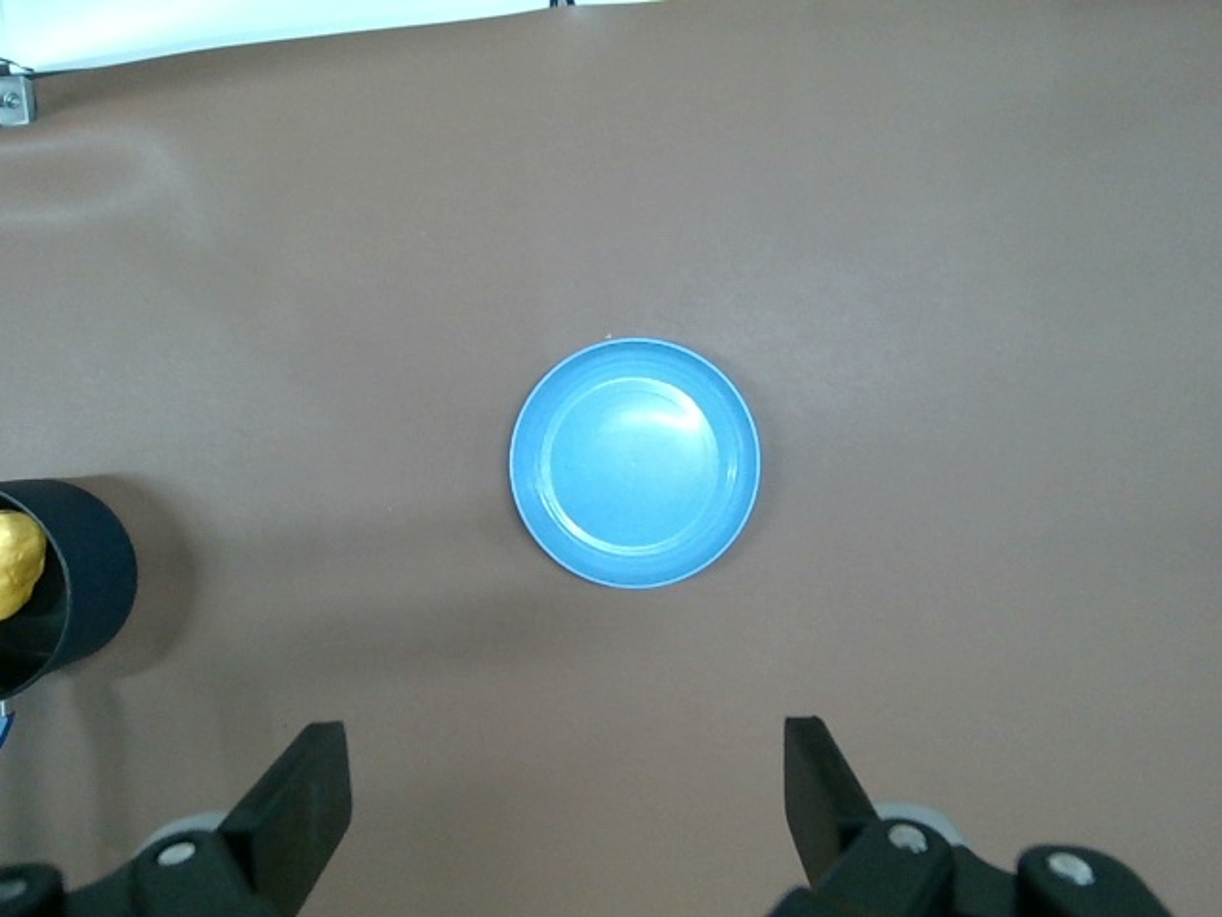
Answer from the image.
Prompt: Pushed sideways the long way to the frame's border, which border does the yellow potato hit, left or right?
Response: right

Prompt: Should someone behind the camera, looking the same way, grab the yellow potato with their left or right hand to avoid reaching across their body?
Response: left

